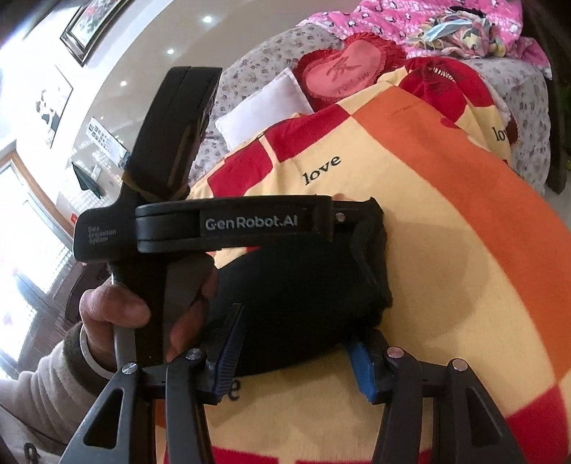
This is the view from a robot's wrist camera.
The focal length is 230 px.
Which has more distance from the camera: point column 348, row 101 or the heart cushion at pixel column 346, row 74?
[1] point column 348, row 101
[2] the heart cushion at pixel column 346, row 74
[2]
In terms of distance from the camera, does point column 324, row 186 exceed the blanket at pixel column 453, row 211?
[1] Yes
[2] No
[1]
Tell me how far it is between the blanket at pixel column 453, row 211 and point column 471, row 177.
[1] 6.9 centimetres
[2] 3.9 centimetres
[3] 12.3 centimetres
[2]
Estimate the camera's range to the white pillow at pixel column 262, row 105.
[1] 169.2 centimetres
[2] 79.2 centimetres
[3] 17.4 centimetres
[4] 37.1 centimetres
[2]
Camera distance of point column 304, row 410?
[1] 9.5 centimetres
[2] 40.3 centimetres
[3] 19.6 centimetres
[1]
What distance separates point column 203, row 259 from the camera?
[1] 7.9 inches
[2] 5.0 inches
[2]
